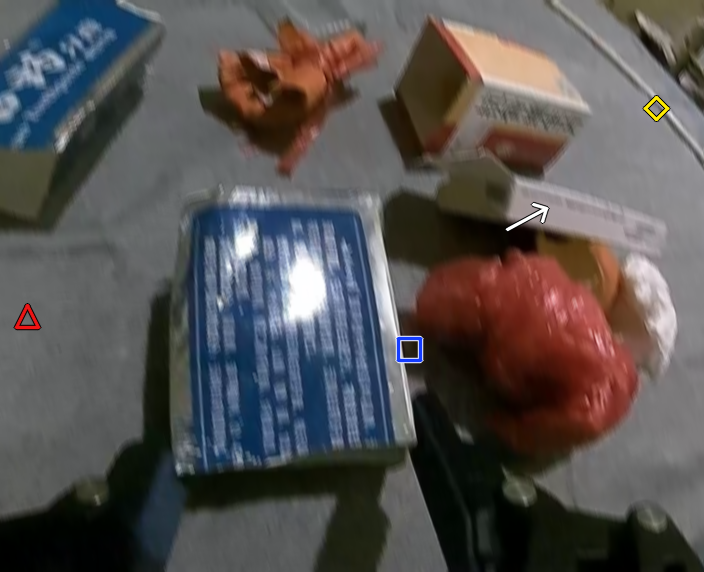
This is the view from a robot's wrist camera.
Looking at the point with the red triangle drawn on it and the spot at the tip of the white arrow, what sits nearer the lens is the point with the red triangle drawn on it.
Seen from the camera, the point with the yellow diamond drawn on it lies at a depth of 14.4 inches.
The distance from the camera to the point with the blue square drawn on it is 6.3 inches.
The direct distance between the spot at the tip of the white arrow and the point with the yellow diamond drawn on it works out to 13.3 inches.
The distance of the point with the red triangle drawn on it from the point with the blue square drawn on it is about 5.1 inches.
